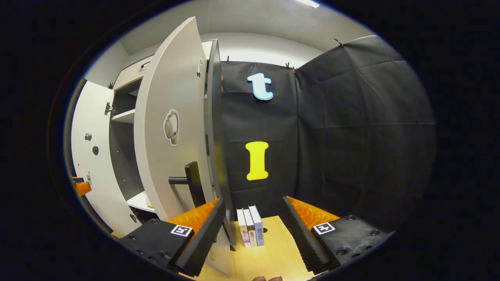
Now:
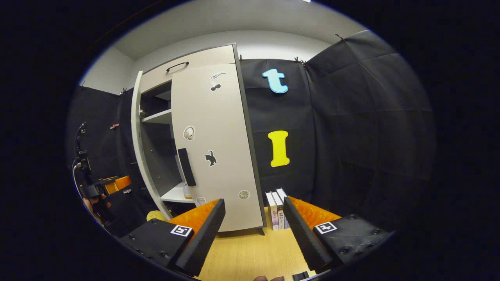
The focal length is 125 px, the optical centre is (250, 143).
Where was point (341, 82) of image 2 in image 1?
[333, 92]
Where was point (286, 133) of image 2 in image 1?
[266, 145]
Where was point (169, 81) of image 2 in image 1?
[140, 78]
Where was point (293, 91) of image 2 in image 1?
[279, 99]
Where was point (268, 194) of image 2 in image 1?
[239, 211]
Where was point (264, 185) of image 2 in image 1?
[236, 199]
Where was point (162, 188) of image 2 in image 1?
[127, 192]
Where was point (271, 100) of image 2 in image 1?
[253, 107]
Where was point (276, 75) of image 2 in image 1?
[262, 80]
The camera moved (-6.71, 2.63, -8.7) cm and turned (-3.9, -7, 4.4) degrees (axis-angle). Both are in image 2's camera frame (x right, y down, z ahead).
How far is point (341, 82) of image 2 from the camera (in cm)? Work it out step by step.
In image 1: (333, 92)
Lens distortion: too large to triangulate
Estimated depth ≈ 60.1 cm
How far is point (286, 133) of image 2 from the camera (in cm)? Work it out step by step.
In image 1: (266, 145)
Lens distortion: small
Without the rotation = (266, 145) rotated by (3.9, 7, -4.4) degrees = (282, 135)
Disparity in x = 282 - 286 = -4 px, too small to triangulate
Estimated depth ≈ 100.1 cm
